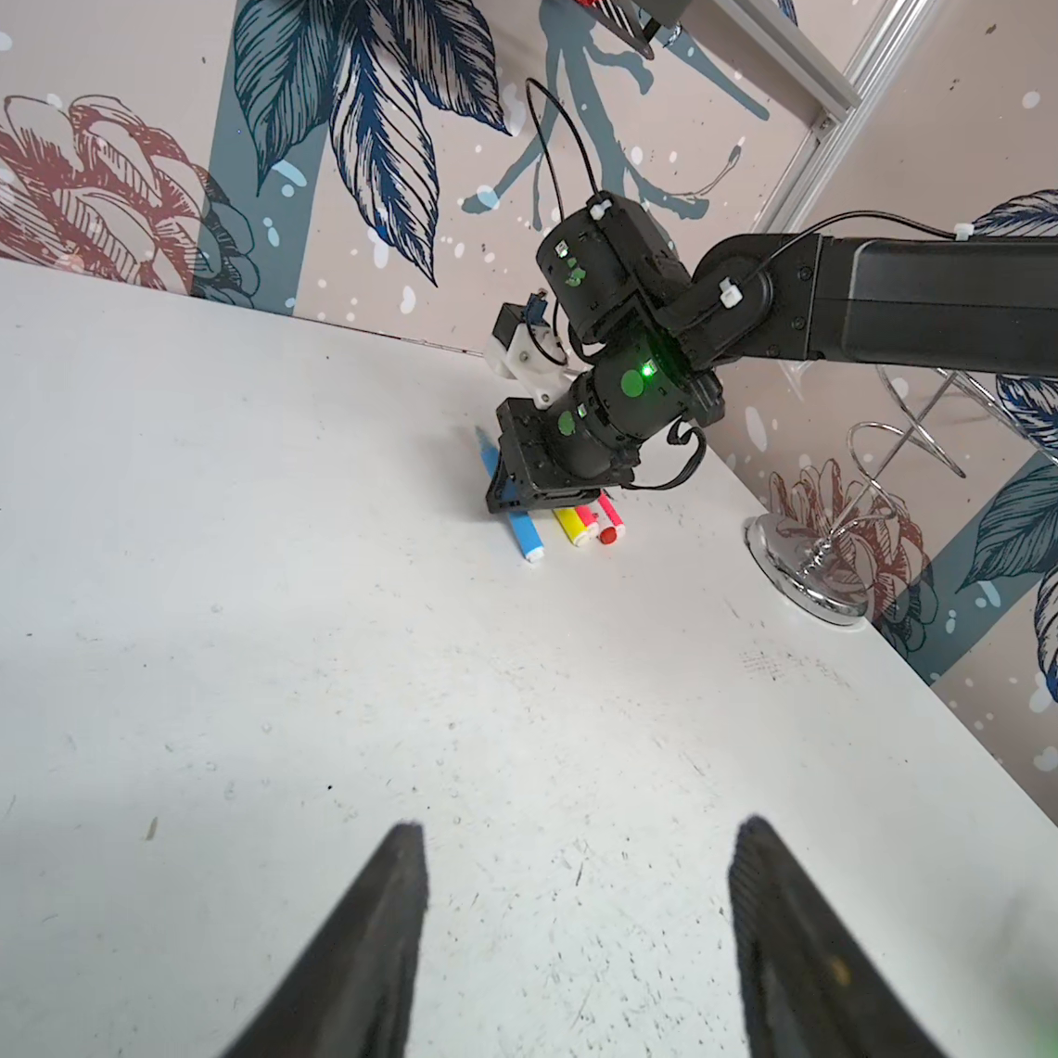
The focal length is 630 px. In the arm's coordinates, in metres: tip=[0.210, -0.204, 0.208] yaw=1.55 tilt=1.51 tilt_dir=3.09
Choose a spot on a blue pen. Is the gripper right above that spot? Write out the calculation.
Blue pen: pixel (533, 541)
Where the gripper would land: below the picture
Offset right in the picture ≈ 0.062 m
Offset up in the picture ≈ 0.343 m
Picture right, in the arm's axes = (cos(yaw), sin(yaw)) = (cos(1.55), sin(1.55)) = (0.021, 1.000)
Picture up, in the arm's axes = (-sin(yaw), cos(yaw)) = (-1.000, 0.021)
Move = offset right × picture right + offset up × picture up = 0.062 × (0.021, 1.000) + 0.343 × (-1.000, 0.021) = (-0.342, 0.069) m
New position = tip + move = (0.210, -0.204) + (-0.342, 0.069) = (-0.132, -0.135) m
Length of the move = √((-0.342)² + 0.069²) = 0.349 m
Lined up (within 0.02 m)? 0.349 ≥ 0.02, so no
